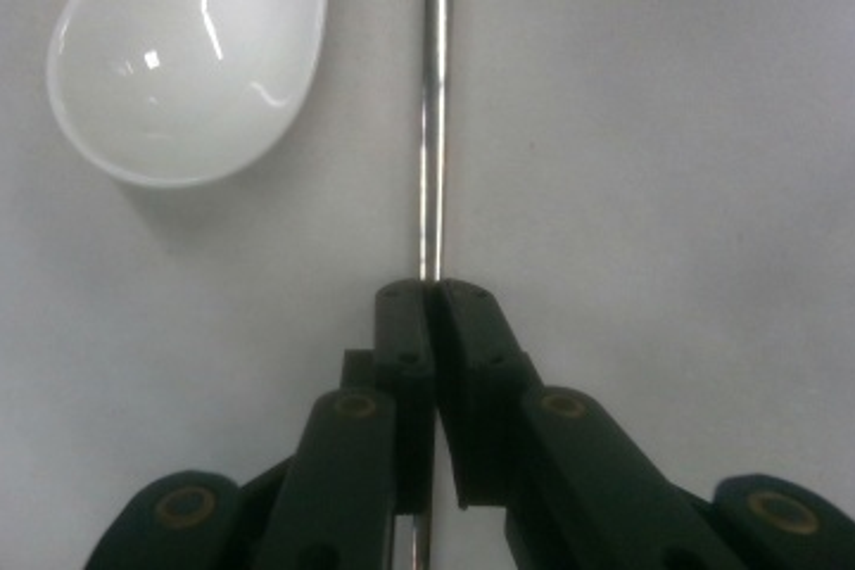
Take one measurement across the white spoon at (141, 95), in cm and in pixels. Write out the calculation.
Actual span ≈ 5.3 cm
Endpoints: (48, 95), (305, 95)
Apparent span = 305 - 48 = 257 px
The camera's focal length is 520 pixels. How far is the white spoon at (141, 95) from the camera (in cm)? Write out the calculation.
Distance = focal length · actual span / apparent span = 520 · 5.3 / 257 = 10.7 cm
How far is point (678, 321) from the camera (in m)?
0.110
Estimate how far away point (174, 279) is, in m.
0.111
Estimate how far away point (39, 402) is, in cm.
11.5
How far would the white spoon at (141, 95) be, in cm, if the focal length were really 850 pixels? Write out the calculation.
Distance = focal length · actual span / apparent span = 850 · 5.3 / 257 = 17.5 cm
